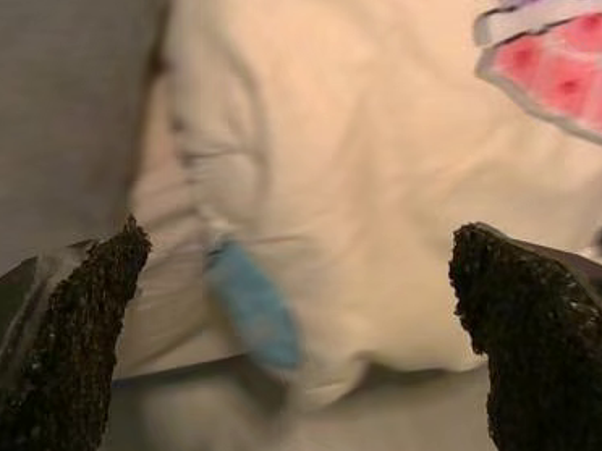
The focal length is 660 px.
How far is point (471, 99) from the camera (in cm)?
30.7
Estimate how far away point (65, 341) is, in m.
0.079
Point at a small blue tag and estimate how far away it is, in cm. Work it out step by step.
Position in the image: (251, 306)
Edges: (217, 242), (293, 374)
Span in pixels = √((293 - 217)² + (374 - 242)²) = 152 px
Actual span ≈ 7.5 cm
Distance = focal length · actual span / span in pixels = 660 · 7.5 / 152 = 32.6 cm
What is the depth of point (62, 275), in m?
0.084
